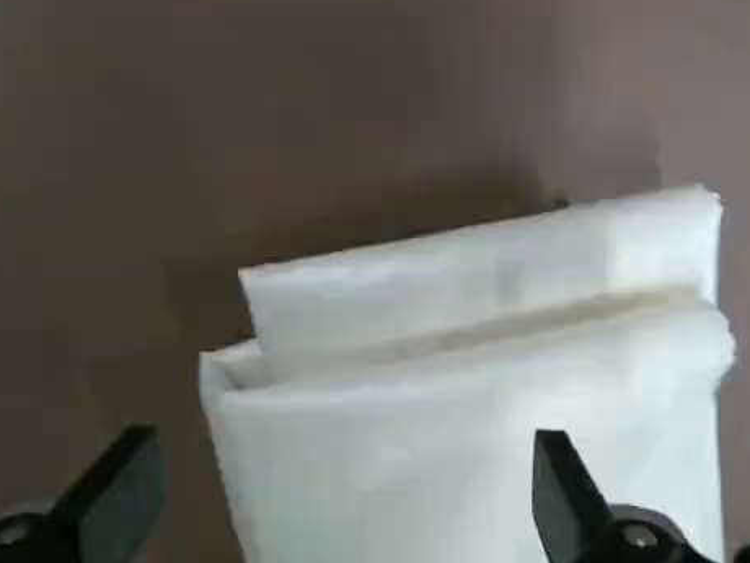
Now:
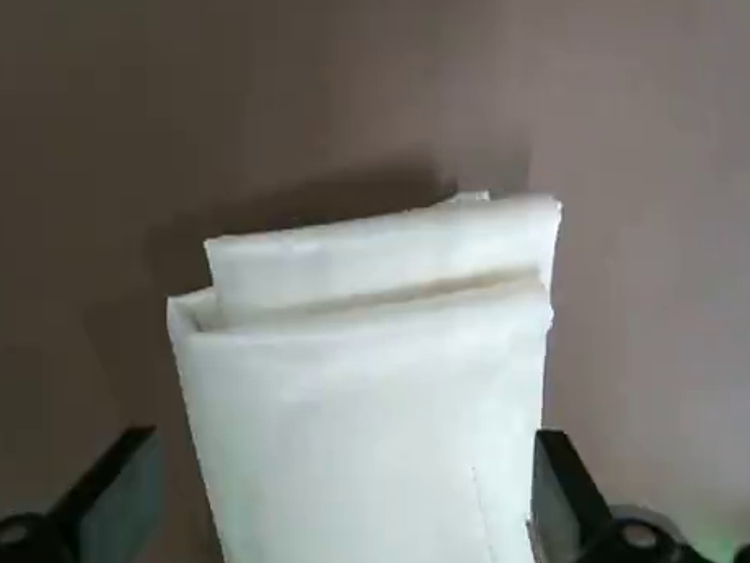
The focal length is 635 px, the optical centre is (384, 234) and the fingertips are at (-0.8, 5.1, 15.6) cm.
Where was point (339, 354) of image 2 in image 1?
[431, 415]
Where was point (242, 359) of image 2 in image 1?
[297, 425]
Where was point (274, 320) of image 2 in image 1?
[339, 370]
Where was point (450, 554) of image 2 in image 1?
out of view
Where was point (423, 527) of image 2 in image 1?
out of view
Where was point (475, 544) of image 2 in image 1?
out of view
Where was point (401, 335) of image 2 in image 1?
[517, 383]
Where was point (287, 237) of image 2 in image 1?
[352, 259]
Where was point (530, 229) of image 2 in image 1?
[680, 231]
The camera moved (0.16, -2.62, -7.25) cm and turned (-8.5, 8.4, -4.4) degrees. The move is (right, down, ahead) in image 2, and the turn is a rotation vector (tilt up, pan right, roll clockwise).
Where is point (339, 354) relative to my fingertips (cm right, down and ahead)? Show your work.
In image 1: (431, 415)
Lens distortion: small
With the camera's turn undone = (431, 415) rotated by (8.5, -8.4, 4.4) degrees = (328, 316)
Disparity in y = 316 − 354 = -38 px
Pixels from centre = 316 − 234 = 82 px
Depth = (focal length × move down − pixels from centre × move ahead) / disparity = (635 × (-2.62) − 82 × (-7.25)) / (-38) = (-1663.7 − (-594.5)) / (-38) = -1069.2 / (-38) = 28.1 cm
Right of the camera = (x − centre x) × depth / focal length = (339 − 384) × 28.1 / 635 = -2.0 cm
Down from the camera = (y − centre y) × depth / focal length = (354 − 234) × 28.1 / 635 = 5.3 cm
From the fingertips = (right, down, depth) − fingertips = (-2.0, 5.3, 28.1) − (-0.8, 5.1, 15.6) = (-1.2, 0.2, 12.5) cm
Is that point where the fingertips would close? no
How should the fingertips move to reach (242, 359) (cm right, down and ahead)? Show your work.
In image 1: (297, 425)
Lens distortion: small
With the camera's turn undone = (297, 425) rotated by (8.5, -8.4, 4.4) degrees = (193, 320)
Disparity in x = 193 − 242 = -49 px
Pixels from centre = 193 − 384 = -191 px
Depth = (focal length × move right − pixels from centre × move ahead) / disparity = (635 × 0.16 − (-191) × (-7.25)) / (-49) = (101.6 − 1384.75) / (-49) = -1283.15 / (-49) = 26.2 cm
Right of the camera = (x − centre x) × depth / focal length = (242 − 384) × 26.2 / 635 = -5.9 cm
Down from the camera = (y − centre y) × depth / focal length = (359 − 234) × 26.2 / 635 = 5.2 cm
From the fingertips = (right, down, depth) − fingertips = (-5.9, 5.2, 26.2) − (-0.8, 5.1, 15.6) = (-5.1, 0.1, 10.6) cm
Is that point where the fingertips would close? no
